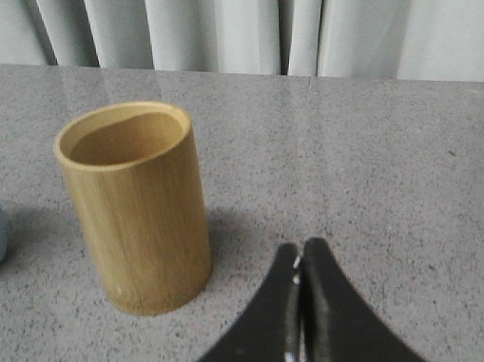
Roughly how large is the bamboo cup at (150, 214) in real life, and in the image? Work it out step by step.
Physical size ≈ 14.6 cm
Edges: (111, 105), (182, 304)
Size in pixels = sqrt((182 - 111)^2 + (304 - 105)^2) = 211 px
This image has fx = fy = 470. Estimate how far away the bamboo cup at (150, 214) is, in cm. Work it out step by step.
Depth = focal length * physical size / size in pixels = 470 * 14.6 / 211 = 32.5 cm
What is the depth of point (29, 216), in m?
0.417
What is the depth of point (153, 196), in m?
0.274
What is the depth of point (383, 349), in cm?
6.9
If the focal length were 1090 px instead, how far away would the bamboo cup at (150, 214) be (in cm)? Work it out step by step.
Depth = focal length * physical size / size in pixels = 1090 * 14.6 / 211 = 75.4 cm
